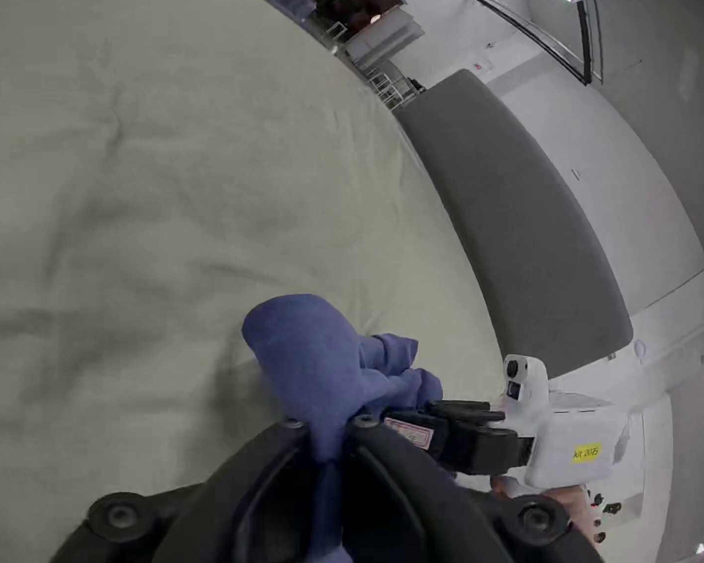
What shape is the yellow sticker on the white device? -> The yellow sticker is roughly rectangular.
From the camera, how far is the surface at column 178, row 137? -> approximately 7.9 in
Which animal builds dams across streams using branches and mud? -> The beaver
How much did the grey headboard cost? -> The photo gives no sign of what the headboard cost.
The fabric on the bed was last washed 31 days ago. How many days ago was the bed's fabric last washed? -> It was last washed 31 days ago.
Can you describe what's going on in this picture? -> A dark gripper is holding a bunched-up piece of blue-purple cloth above a pale green sheet. Another hand-held gripper with a white body reaches in from the right and is also at the cloth. Behind them are a grey padded panel and white walls.
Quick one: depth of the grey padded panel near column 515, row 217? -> approximately 37.4 in
